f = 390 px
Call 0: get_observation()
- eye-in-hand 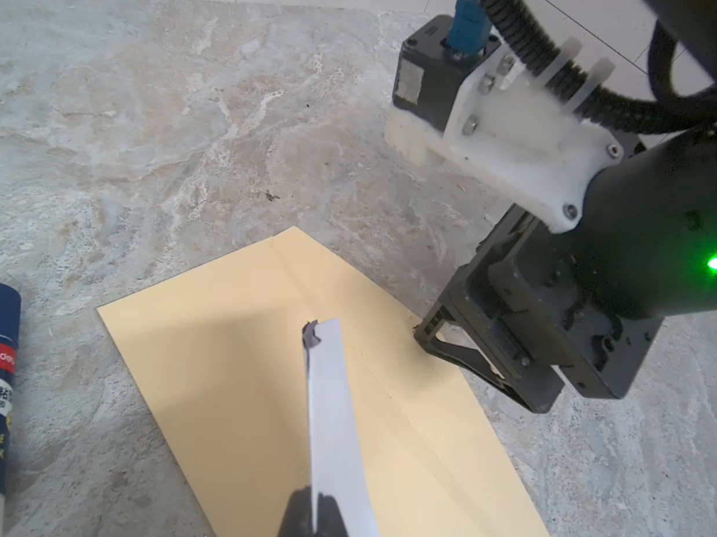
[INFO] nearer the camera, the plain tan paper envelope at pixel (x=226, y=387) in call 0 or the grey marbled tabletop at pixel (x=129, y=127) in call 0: the plain tan paper envelope
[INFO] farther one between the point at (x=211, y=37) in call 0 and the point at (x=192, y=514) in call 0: the point at (x=211, y=37) in call 0
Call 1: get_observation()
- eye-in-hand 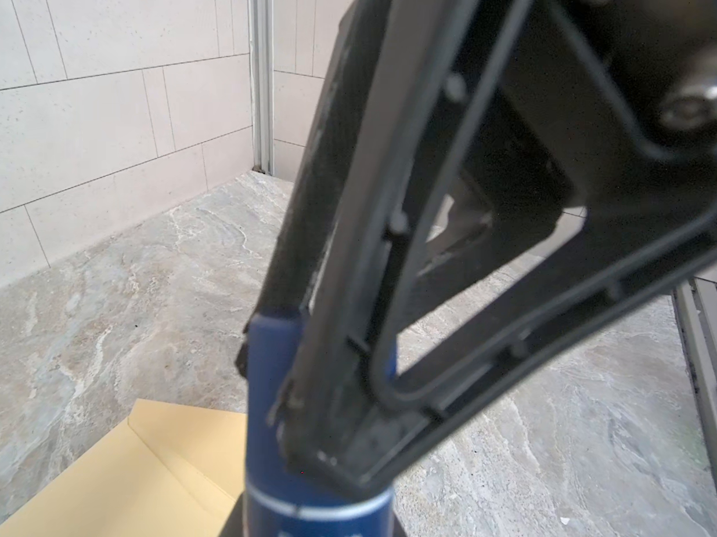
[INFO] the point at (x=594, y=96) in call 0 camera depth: 12.7 cm
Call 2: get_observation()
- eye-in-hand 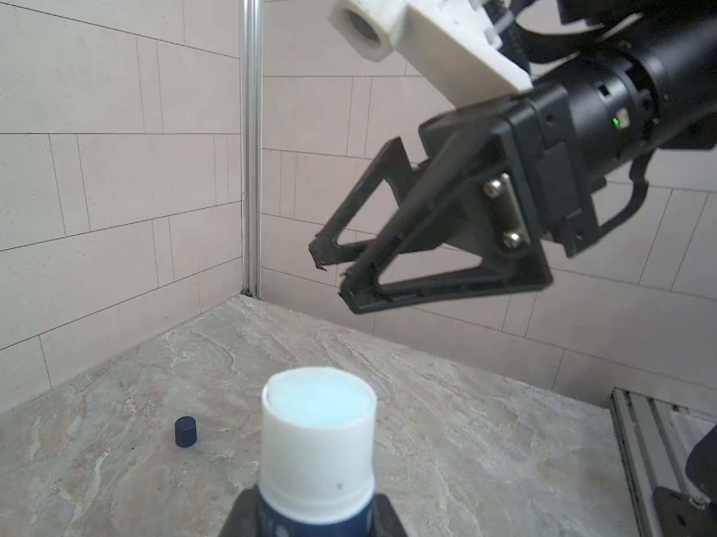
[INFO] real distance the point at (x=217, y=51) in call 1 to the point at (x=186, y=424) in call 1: 59.1 cm
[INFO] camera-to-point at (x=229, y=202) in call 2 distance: 81.5 cm
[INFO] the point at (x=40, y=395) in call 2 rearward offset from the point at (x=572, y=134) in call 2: 34.9 cm
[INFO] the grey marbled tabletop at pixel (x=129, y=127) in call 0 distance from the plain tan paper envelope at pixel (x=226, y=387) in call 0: 19.8 cm
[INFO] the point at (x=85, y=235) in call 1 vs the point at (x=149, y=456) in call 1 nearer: the point at (x=149, y=456) in call 1
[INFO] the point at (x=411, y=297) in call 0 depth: 26.7 cm
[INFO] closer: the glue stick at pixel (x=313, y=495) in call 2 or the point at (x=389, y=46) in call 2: the glue stick at pixel (x=313, y=495) in call 2
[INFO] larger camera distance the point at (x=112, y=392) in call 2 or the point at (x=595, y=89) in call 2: the point at (x=112, y=392) in call 2
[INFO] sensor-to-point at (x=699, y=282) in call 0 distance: 13.4 cm
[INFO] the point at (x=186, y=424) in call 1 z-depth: 31.7 cm
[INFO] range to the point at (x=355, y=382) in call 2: 8.3 cm
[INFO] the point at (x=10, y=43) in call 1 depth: 39.5 cm
